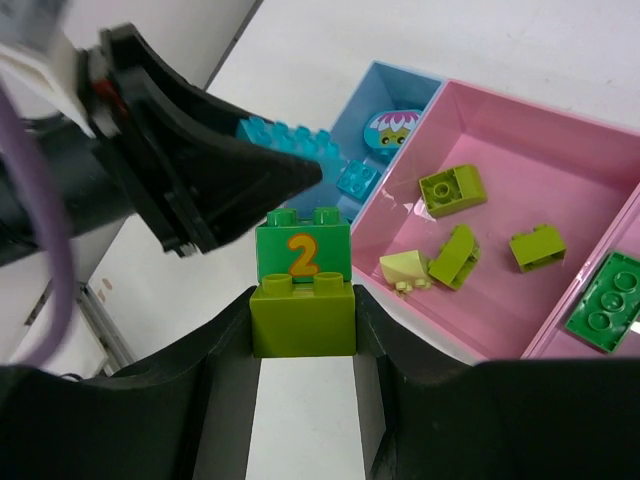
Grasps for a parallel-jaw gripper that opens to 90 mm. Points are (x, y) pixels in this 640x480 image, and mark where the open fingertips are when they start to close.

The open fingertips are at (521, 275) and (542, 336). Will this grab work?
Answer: No

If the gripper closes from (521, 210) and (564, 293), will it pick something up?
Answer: Yes

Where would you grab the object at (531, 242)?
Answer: [[523, 225], [551, 279]]

